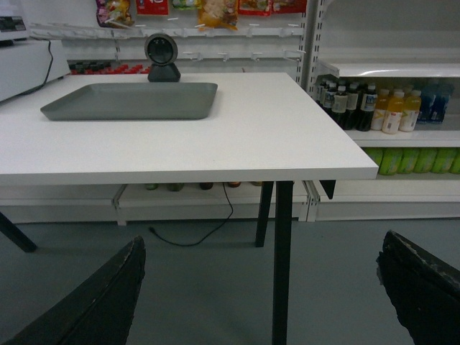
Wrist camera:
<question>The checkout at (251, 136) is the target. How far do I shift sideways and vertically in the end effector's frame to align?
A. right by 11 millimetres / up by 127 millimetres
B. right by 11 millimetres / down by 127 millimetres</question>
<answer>B</answer>
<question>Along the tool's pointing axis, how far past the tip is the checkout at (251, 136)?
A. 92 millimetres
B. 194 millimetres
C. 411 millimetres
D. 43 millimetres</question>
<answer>C</answer>
